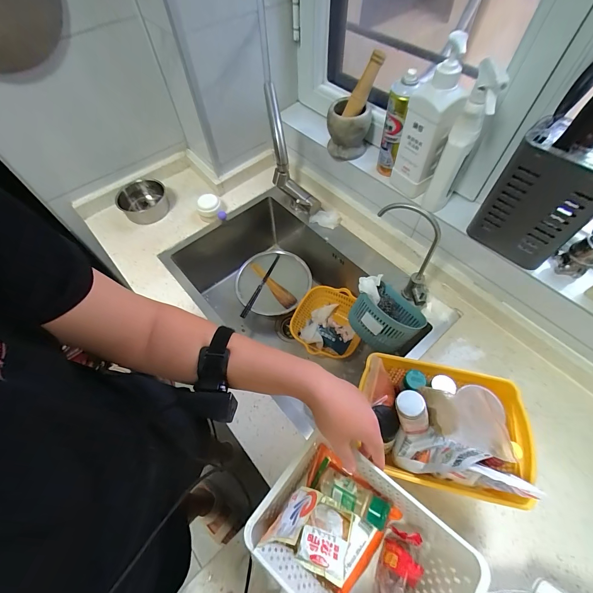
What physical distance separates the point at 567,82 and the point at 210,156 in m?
0.780

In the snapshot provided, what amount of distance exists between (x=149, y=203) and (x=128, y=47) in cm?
36.9

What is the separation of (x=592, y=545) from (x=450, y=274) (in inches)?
20.15

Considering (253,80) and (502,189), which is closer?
(502,189)

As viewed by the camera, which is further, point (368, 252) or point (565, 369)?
point (368, 252)

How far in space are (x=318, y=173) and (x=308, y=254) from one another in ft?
0.830

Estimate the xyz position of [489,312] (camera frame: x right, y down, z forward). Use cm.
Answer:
(43.3, 3.6, 66.8)

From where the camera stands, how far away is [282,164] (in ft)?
1.867

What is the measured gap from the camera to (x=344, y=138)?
0.713 meters

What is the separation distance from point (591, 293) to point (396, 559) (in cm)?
54.4

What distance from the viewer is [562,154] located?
1.400 ft

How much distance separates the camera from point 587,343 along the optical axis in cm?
55.5

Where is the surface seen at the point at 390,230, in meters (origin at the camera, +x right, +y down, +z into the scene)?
(0.245, -0.171, 0.777)

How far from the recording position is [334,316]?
0.924 meters

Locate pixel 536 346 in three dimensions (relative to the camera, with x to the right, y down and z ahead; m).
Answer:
(0.495, 0.103, 0.617)

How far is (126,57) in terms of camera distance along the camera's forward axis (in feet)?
2.478

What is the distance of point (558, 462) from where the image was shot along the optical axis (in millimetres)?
535

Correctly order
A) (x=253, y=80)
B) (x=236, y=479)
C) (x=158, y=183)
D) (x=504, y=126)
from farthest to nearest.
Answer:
(x=236, y=479)
(x=158, y=183)
(x=253, y=80)
(x=504, y=126)

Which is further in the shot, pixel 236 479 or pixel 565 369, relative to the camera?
pixel 236 479

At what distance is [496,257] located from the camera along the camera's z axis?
616 millimetres

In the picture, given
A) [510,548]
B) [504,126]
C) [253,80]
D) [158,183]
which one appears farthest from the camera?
[158,183]

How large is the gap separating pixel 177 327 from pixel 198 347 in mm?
37

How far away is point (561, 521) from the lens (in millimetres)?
491
